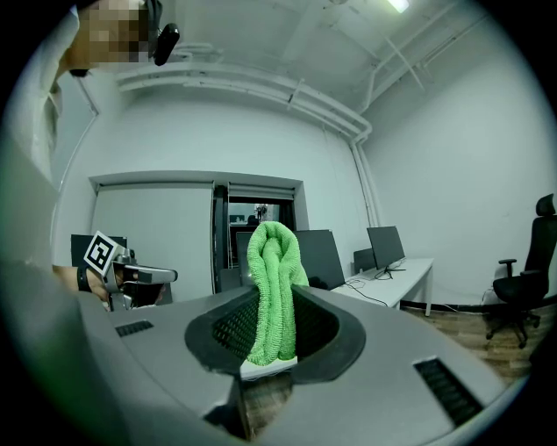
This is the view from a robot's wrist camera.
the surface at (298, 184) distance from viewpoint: 138.0 cm
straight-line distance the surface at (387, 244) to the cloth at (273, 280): 142.8 cm
